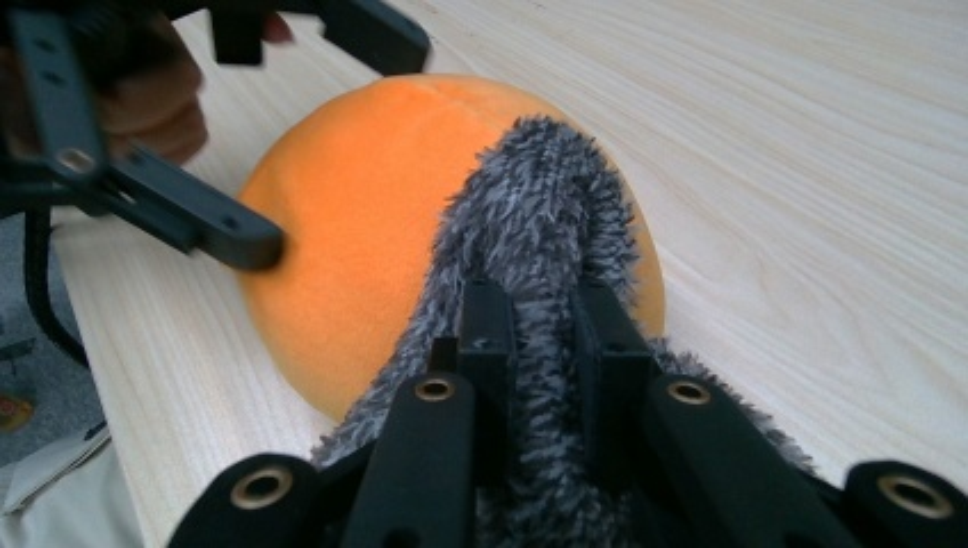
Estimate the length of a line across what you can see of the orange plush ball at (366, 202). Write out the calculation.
True size ≈ 9.8 cm
Endpoints: (265, 340), (460, 76)
Apparent size = sqrt((460 - 265)^2 + (340 - 76)^2) = 328 px
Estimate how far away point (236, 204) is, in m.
0.124
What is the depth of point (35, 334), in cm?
107.2
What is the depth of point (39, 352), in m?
1.044
